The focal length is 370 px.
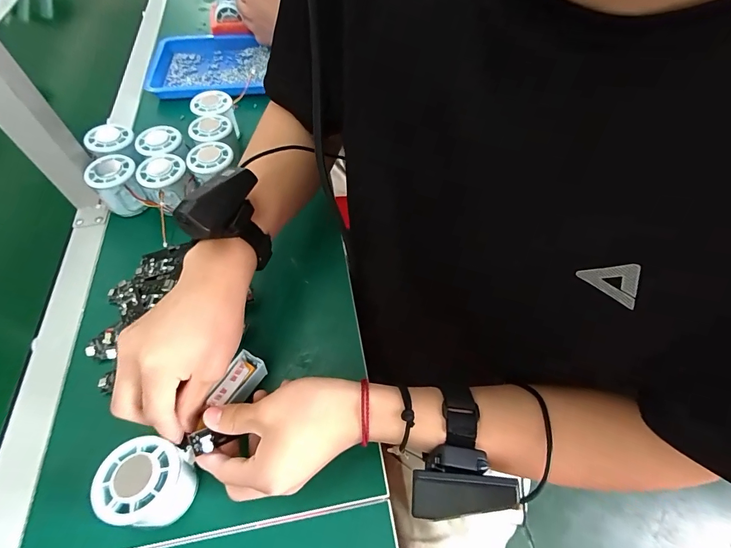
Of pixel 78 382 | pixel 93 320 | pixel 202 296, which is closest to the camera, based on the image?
pixel 202 296

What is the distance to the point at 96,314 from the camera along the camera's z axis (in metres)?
0.42

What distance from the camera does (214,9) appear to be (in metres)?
0.72

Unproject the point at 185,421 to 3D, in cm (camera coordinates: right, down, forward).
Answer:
(-14.5, 11.9, 30.1)

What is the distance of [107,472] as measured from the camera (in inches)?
10.90

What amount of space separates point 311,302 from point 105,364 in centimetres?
21.7

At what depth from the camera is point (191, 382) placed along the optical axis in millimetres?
288

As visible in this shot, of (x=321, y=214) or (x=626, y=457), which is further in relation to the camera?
(x=321, y=214)

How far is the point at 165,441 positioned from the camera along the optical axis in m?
0.29

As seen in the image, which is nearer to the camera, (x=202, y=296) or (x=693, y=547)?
(x=202, y=296)

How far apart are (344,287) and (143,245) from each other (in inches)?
10.39

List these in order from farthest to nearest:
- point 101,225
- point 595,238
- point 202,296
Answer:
point 101,225 → point 202,296 → point 595,238

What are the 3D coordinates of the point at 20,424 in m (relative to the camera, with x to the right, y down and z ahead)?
(-0.328, 0.143, 0.358)

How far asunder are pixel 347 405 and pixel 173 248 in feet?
1.03

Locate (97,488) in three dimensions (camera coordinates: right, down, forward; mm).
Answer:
(-193, 155, 270)

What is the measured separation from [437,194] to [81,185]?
469 millimetres

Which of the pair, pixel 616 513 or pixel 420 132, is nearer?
pixel 420 132

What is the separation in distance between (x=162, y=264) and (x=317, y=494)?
302mm

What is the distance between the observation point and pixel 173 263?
1.415 feet

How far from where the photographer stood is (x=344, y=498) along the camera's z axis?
320mm

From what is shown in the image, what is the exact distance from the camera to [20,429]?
0.35m

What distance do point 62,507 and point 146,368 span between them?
0.582 feet

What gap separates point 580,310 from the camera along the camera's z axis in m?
0.25
